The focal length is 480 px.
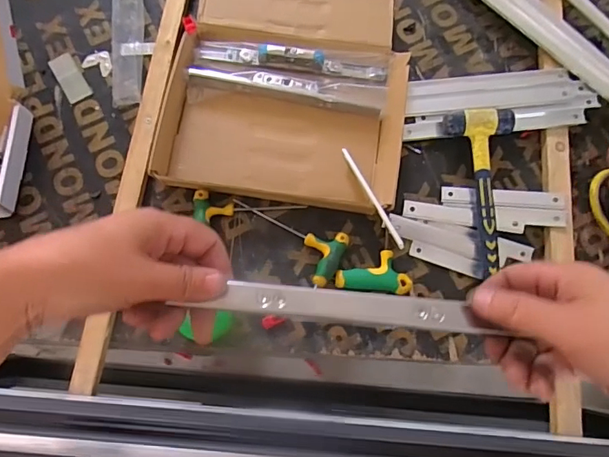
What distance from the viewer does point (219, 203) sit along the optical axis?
0.554 metres

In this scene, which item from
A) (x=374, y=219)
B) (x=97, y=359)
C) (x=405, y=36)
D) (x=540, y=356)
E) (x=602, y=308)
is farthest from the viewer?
(x=405, y=36)

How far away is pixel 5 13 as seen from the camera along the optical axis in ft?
1.718

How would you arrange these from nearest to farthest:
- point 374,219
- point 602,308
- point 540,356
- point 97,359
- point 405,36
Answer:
point 602,308
point 540,356
point 97,359
point 374,219
point 405,36

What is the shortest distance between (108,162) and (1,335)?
371mm

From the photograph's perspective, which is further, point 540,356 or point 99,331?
point 99,331

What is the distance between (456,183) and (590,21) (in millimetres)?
297

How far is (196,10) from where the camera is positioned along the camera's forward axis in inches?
24.15

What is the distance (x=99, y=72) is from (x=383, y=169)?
38.3cm

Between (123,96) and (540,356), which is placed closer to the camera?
(540,356)

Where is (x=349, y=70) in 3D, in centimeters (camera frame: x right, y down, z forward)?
(5.7, -20.1, 60.9)

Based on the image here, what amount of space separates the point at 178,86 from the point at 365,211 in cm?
27.4

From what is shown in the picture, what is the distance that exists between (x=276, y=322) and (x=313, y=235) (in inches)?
4.20

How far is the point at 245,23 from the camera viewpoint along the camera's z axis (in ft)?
2.030

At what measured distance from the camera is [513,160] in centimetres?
60.5

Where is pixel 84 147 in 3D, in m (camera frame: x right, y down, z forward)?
(-0.271, -0.100, 0.579)

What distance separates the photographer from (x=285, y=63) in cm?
59.9

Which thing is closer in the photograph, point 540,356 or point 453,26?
point 540,356

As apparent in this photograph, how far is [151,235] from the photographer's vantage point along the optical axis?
0.279m

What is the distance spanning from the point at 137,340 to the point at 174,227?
0.281 m

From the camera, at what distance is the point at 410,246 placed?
0.565 meters

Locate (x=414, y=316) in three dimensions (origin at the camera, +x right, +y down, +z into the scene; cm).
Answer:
(7.1, 5.7, 31.2)

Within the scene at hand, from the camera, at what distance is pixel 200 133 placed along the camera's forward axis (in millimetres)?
579
